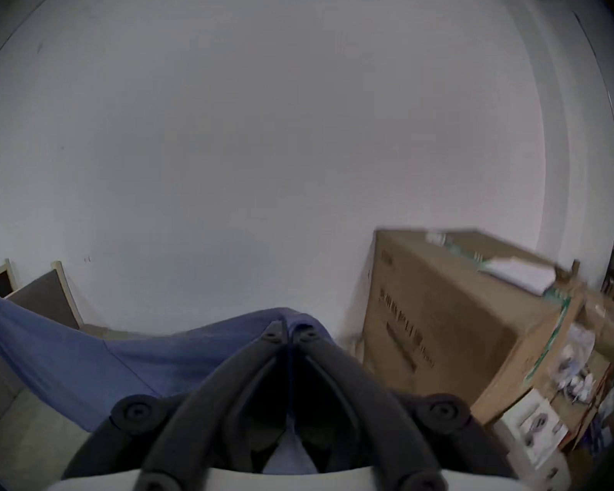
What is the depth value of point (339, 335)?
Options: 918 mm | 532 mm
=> 918 mm
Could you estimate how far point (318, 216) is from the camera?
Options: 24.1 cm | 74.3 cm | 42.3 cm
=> 74.3 cm
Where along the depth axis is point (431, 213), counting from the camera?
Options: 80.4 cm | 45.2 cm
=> 80.4 cm
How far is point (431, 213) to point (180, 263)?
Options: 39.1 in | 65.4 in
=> 39.1 in
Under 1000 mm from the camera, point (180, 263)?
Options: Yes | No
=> Yes
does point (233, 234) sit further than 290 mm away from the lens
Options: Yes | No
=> Yes
